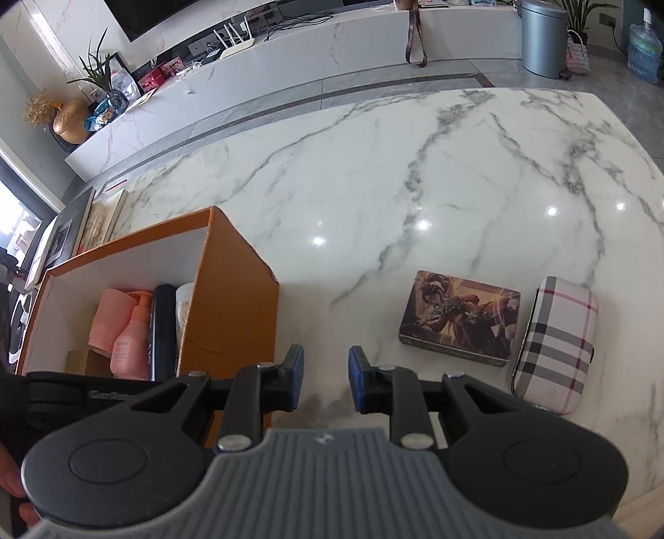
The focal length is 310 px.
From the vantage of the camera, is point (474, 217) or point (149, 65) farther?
point (149, 65)

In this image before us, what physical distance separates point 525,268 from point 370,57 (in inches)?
61.09

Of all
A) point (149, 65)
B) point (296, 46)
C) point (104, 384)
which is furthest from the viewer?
point (149, 65)

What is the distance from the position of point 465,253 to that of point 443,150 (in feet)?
0.504

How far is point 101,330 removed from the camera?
0.930 feet

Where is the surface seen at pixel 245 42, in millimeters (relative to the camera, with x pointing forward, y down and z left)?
(1297, -1307, 449)

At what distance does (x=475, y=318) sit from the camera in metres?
0.213

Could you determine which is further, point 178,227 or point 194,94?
point 194,94

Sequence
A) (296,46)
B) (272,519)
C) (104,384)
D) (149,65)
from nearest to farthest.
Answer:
(272,519)
(104,384)
(296,46)
(149,65)

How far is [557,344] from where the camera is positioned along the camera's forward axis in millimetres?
183

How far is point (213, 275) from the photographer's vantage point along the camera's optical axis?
7.72 inches

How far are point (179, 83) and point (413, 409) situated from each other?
1.952 meters

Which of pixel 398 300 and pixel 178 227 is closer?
pixel 178 227

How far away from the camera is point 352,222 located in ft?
1.058

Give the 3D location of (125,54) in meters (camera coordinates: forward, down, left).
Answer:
(1.302, -1.482, 1.324)

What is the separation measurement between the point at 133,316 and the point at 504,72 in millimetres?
1729

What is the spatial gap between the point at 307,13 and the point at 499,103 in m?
1.602

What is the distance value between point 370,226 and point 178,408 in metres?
0.275

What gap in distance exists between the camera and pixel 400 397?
7.6cm

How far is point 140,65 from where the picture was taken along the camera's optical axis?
4.643 feet

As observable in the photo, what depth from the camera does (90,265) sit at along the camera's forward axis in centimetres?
27.4

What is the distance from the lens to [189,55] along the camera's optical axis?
1423mm

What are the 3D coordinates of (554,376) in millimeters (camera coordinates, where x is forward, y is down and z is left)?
(174, 70, -165)
